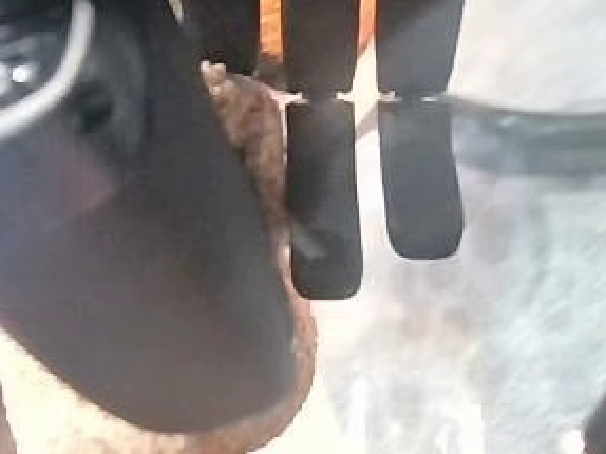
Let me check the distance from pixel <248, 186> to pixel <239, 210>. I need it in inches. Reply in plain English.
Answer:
Best guess: 0.3 inches.
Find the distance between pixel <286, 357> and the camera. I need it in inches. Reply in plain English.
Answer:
Depth: 3.3 inches.
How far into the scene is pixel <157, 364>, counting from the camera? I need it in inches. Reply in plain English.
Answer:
It's roughly 2.7 inches from the lens.
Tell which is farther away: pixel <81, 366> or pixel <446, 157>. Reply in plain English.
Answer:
Pixel <446, 157> sits farther back.
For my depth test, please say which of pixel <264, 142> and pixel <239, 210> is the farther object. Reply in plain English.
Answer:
Pixel <264, 142> lies farther out.
